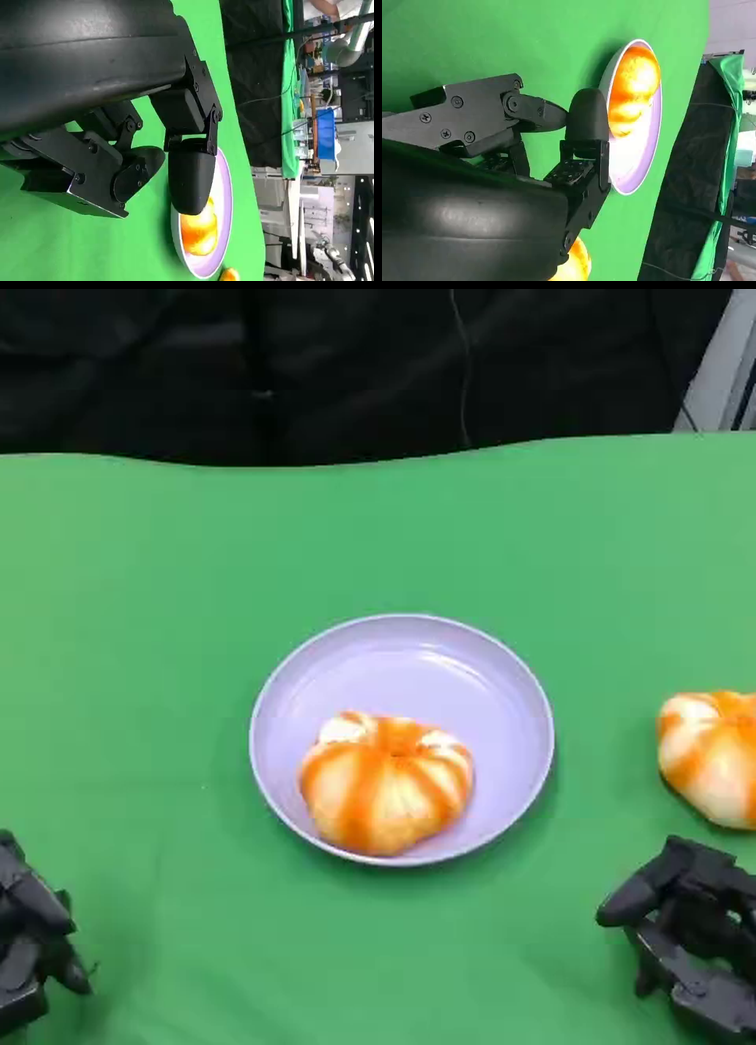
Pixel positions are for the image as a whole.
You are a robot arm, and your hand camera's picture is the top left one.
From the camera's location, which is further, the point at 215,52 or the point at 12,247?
the point at 215,52

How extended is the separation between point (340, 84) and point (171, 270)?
8.437 ft

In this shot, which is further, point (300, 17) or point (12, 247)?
point (300, 17)

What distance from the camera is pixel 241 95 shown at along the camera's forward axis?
3.281ft

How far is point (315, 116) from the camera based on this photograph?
1.091m

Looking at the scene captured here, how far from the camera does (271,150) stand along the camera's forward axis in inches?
43.02

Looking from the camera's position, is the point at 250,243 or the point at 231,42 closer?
the point at 250,243

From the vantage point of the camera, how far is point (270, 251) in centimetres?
334.4

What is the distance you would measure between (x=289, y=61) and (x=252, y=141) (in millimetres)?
388

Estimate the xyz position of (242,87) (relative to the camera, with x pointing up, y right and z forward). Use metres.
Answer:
(0.232, 0.223, 0.977)

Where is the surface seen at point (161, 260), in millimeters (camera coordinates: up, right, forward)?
(-141, -34, 270)

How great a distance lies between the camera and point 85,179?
84 mm

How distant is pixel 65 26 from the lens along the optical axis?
0.055 metres

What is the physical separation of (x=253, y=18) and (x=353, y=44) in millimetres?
885

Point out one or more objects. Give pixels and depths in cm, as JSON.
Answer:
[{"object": "bun", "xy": [200, 230], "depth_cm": 29.1}]

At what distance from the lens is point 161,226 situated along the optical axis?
27.5 centimetres

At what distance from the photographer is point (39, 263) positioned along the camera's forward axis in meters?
0.151

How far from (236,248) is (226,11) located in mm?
801
